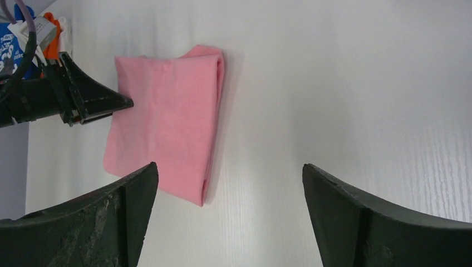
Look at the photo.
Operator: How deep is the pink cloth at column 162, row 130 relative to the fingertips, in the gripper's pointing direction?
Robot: 17.3 cm
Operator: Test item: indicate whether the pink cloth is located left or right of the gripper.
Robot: Left
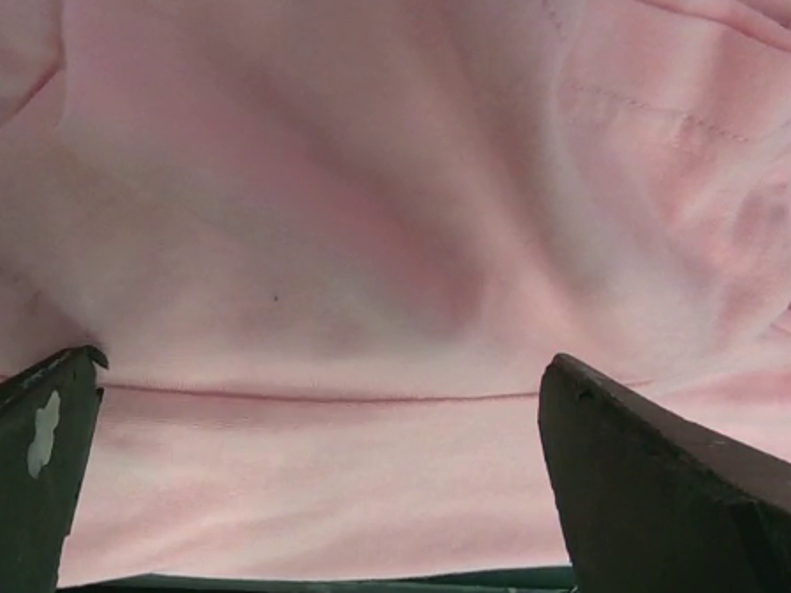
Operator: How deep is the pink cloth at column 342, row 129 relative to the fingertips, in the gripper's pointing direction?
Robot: 2.7 cm
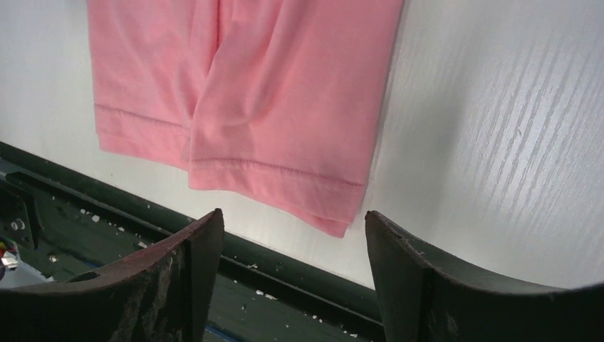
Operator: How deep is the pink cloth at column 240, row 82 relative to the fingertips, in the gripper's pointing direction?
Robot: 8.0 cm
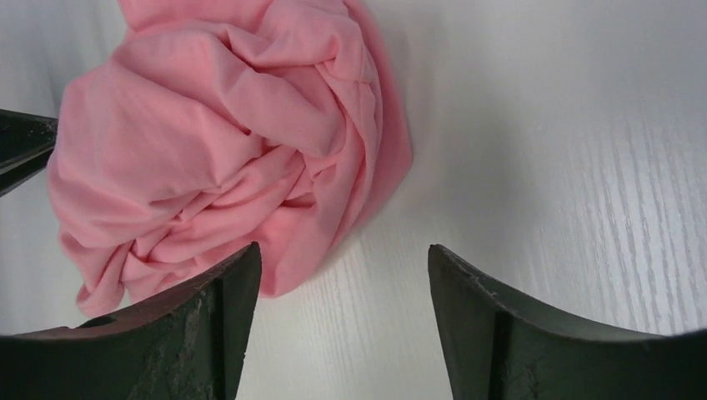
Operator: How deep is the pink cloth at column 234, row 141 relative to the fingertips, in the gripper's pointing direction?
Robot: 5.6 cm
